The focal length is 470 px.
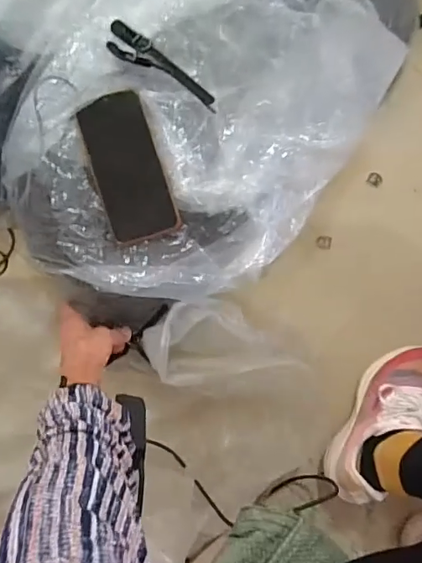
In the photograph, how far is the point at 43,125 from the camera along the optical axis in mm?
526

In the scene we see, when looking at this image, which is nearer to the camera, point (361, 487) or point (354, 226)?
point (361, 487)

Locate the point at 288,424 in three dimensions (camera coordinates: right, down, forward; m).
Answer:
(0.107, 0.200, 0.650)

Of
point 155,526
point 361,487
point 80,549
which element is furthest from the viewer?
point 361,487

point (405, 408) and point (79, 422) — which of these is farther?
point (405, 408)

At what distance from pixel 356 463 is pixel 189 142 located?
1.427 ft

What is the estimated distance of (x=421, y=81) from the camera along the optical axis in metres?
0.729

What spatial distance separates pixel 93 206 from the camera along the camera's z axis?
20.43 inches

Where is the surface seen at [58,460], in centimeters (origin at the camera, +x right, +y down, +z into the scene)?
(-10.6, 12.5, 32.1)

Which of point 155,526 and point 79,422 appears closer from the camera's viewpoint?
point 79,422

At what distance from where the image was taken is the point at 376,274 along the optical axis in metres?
0.704

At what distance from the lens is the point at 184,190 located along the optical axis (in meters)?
0.522

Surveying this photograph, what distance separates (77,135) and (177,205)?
13.6 centimetres

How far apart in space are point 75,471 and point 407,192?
61.5 centimetres

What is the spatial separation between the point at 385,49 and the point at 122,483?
520 mm

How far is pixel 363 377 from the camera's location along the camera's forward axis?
674mm

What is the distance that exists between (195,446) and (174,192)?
13.43 inches

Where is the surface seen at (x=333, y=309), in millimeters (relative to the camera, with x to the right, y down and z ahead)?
(182, 41, 700)

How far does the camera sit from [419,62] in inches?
28.90

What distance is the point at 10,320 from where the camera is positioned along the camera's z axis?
1.961 feet

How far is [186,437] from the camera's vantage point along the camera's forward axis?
0.636 m

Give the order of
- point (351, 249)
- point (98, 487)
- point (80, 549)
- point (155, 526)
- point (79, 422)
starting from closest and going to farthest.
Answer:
point (80, 549)
point (98, 487)
point (79, 422)
point (155, 526)
point (351, 249)

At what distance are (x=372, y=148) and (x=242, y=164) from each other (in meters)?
0.301
